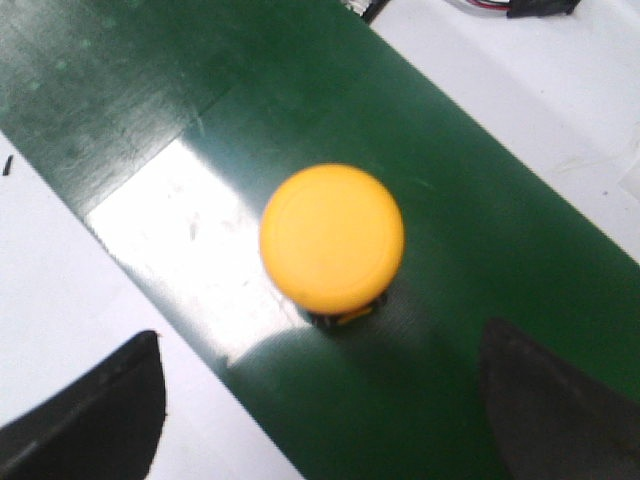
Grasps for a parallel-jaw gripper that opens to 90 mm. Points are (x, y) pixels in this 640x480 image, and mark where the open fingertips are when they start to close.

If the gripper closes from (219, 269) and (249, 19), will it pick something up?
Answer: No

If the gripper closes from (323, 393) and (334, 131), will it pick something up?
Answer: Yes

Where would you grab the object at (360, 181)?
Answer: [[233, 248], [428, 262]]

